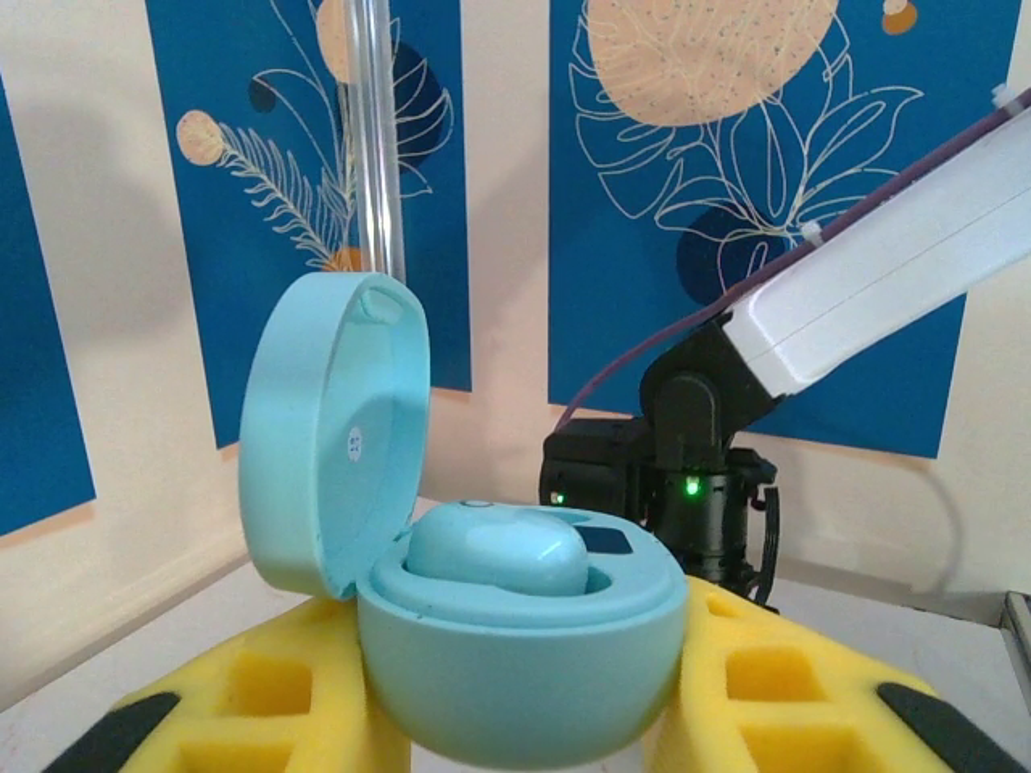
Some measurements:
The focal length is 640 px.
What's the distance from my viewpoint to the earbud @ [513, 548]?
(A) 0.17 m (B) 0.08 m
Answer:
(B)
From this vantage point, how far off is the round lid @ [331, 334]?
(A) 0.05 m (B) 0.08 m
Answer:
(B)
